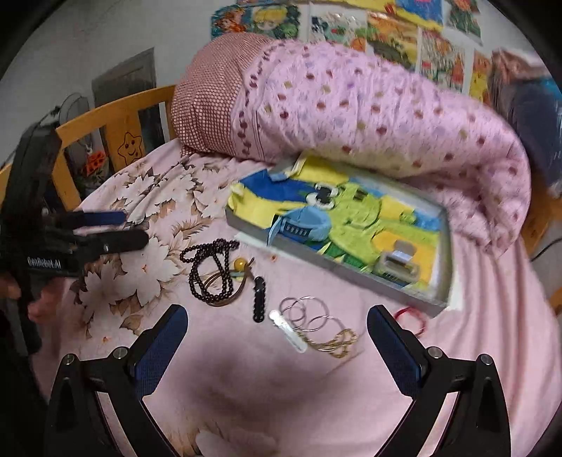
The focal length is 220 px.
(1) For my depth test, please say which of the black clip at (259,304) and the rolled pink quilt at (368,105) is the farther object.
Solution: the rolled pink quilt
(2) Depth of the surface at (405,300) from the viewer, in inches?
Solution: ~9.0 inches
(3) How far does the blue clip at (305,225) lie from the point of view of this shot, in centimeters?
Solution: ~27.8 centimeters
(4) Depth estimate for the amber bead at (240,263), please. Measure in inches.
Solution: ~10.5 inches
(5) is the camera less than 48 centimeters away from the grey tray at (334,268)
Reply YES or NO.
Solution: YES
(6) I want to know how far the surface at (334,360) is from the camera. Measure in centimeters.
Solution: ~19.4 centimeters
